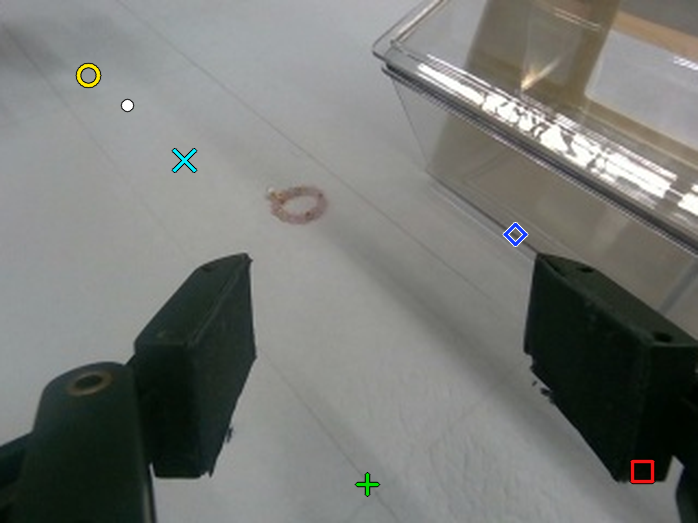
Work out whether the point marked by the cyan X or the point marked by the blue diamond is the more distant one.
The point marked by the cyan X.
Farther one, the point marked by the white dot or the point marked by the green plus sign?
The point marked by the white dot.
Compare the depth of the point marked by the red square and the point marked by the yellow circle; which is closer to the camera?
The point marked by the red square.
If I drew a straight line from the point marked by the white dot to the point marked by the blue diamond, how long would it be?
0.258 metres.
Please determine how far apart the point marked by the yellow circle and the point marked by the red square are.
0.387 metres.
